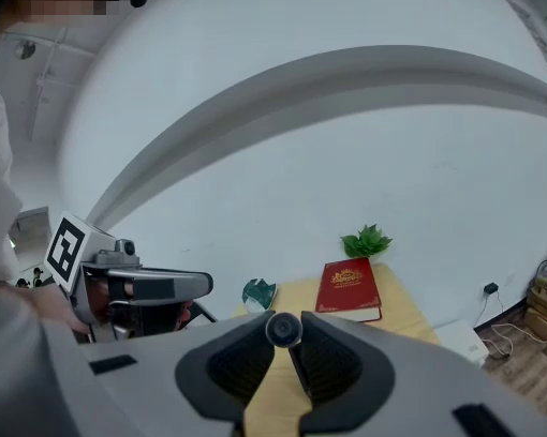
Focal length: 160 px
How far is pixel 202,208 from pixel 380,159, in centimeters? Round it. 78 centimetres
Which one is closer up, pixel 380,159 or pixel 321,352? Pixel 321,352
What is the depth value of pixel 275,228, in centimeters? Round it. 67 centimetres
Pixel 333,117 and pixel 286,266: which one is nearer to the camera? Pixel 333,117
For pixel 150,246 and pixel 202,208, how much farther from the camera is the first, in centimeters? Round it. 17 centimetres
